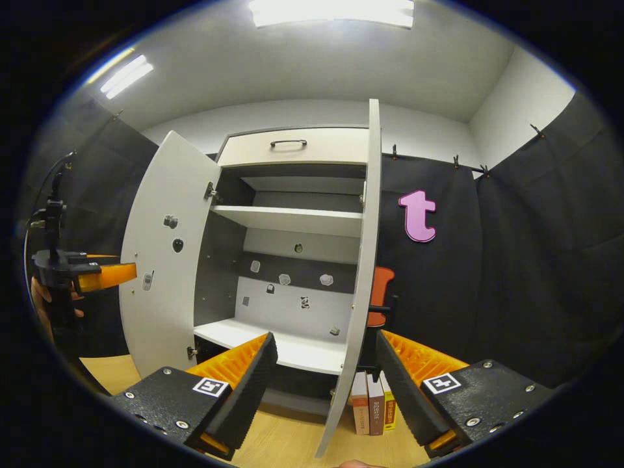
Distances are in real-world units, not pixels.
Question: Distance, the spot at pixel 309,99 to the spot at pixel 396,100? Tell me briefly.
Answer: approx 1060 mm

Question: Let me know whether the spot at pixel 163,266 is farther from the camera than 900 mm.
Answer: no

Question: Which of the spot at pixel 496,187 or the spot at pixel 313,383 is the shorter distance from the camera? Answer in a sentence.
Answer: Pretty sure it's the spot at pixel 313,383.

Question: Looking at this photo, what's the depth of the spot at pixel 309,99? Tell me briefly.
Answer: Roughly 2089 mm from the viewpoint.

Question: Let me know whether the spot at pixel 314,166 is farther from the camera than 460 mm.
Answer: yes

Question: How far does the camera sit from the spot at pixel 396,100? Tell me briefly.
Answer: 1848 mm, roughly.

